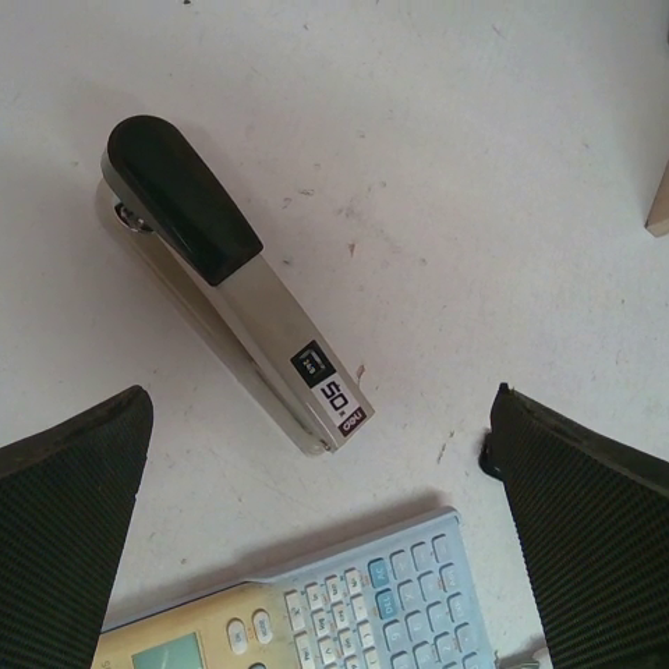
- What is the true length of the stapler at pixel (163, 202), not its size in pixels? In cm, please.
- 14.1 centimeters
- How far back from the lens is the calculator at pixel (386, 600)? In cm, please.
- 22.8 centimeters
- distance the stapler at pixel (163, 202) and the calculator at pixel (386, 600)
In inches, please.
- 7.1 inches
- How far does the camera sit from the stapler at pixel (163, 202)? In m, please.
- 0.189 meters
